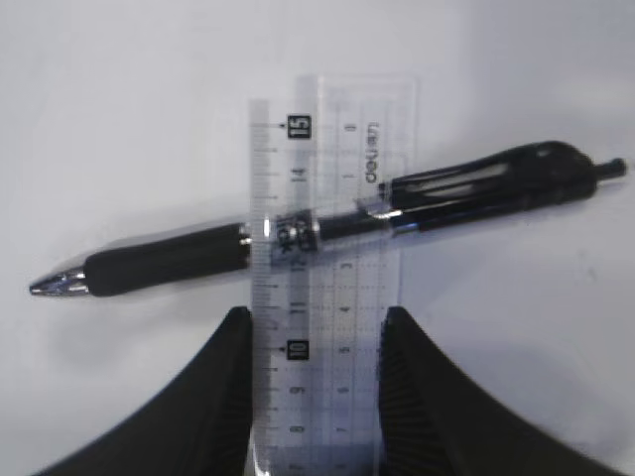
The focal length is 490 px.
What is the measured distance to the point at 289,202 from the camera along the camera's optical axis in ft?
0.382

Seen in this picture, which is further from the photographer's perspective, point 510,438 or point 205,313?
point 205,313

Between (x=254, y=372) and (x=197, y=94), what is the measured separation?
0.067m

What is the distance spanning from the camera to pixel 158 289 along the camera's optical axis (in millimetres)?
129

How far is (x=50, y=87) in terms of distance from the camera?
0.118 meters

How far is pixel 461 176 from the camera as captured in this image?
0.384ft

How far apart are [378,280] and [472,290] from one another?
0.028 m

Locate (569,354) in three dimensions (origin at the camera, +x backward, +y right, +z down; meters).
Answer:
(-0.135, 0.068, 0.037)

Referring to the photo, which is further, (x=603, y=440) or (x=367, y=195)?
(x=603, y=440)

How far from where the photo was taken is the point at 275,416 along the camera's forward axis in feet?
0.412

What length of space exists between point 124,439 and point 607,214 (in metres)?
0.121

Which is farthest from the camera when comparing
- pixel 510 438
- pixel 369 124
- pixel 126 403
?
pixel 126 403

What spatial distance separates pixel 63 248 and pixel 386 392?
8.9 cm

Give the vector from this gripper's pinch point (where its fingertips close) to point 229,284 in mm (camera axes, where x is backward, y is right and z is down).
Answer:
(-8, -23, -8)

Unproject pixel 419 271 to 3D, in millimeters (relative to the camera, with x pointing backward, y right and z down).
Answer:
(-129, 26, 14)

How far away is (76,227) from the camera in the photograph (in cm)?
12.6

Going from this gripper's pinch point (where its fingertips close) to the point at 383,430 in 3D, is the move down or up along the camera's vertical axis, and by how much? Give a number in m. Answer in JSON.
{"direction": "down", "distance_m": 0.022}

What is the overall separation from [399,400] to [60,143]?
0.326 ft

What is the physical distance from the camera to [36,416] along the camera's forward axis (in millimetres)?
137

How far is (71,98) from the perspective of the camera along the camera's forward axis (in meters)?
0.119

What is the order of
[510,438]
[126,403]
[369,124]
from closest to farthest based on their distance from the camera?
1. [510,438]
2. [369,124]
3. [126,403]

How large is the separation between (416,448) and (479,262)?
60 millimetres

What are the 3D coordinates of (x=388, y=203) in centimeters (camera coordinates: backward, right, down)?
(-11.7, 1.7, -0.4)

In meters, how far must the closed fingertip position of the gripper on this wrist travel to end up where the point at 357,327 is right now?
0.011

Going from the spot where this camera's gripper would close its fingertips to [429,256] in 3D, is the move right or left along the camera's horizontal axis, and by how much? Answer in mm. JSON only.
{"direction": "right", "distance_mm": 30}

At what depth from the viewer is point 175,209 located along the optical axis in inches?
4.91
